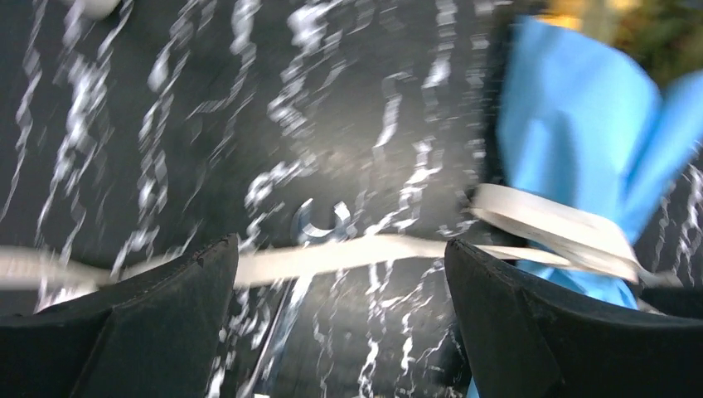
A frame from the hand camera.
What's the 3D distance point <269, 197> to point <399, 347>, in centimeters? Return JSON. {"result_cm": 18.3}
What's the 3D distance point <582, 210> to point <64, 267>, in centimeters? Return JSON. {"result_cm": 41.7}
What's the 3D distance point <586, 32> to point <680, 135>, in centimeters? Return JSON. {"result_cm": 11.0}
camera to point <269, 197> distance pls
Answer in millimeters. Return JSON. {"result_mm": 309}
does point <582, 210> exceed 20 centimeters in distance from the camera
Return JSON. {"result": true}
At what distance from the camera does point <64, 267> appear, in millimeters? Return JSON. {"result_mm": 284}
